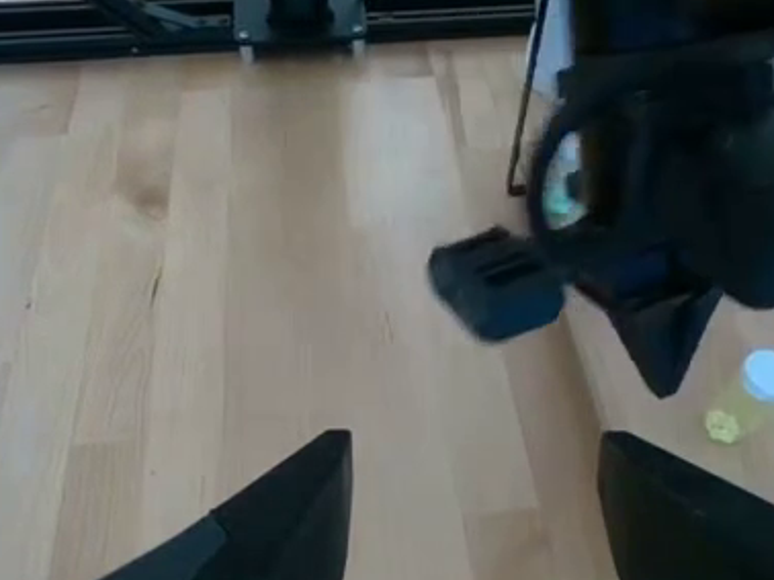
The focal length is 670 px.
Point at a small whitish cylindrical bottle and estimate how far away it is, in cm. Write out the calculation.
Position in the image: (760, 392)
Edge pixels: (730, 383), (771, 414)
Span in the image = sqrt((771 - 730)^2 + (414 - 383)^2) = 51 px
True span ≈ 2.5 cm
Distance from the camera = focal length * true span / span in the image = 670 * 2.5 / 51 = 32.8 cm
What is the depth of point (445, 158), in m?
0.567
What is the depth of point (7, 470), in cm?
40.2
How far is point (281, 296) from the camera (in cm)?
48.1
